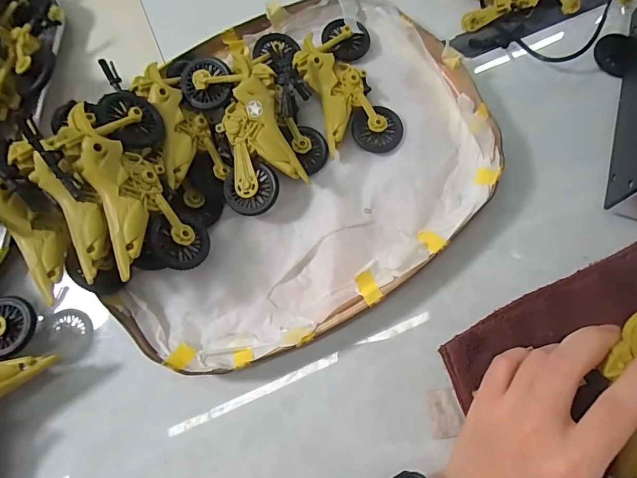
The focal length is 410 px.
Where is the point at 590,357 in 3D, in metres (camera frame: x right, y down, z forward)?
(0.133, 0.058, 0.186)

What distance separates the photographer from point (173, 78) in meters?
0.30

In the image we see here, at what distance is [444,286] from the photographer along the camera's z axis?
277 mm

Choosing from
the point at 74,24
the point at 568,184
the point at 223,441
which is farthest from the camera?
the point at 74,24

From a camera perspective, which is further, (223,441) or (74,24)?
(74,24)

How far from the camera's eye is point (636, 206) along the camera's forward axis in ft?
0.91

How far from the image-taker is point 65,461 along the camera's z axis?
269mm

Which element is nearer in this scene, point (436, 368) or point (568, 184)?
point (436, 368)

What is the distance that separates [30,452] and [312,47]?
337mm

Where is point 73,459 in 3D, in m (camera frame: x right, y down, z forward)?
(-0.155, 0.142, 0.269)

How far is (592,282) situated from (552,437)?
124mm

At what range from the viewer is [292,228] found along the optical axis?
302 mm

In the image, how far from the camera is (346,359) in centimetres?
27.3

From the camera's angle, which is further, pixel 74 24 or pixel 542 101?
pixel 74 24

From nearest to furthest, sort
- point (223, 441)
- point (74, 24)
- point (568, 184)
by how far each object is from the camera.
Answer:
point (223, 441) → point (568, 184) → point (74, 24)

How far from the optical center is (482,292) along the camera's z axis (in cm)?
27.4

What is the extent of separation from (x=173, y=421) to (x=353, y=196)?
195 mm

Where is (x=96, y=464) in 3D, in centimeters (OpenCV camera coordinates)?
(-14.0, 14.4, 26.8)

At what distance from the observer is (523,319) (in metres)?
0.26

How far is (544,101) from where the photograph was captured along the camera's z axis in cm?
31.3

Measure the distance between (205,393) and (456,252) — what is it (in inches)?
7.79

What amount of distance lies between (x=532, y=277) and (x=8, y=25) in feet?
1.43

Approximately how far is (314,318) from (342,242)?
57 mm
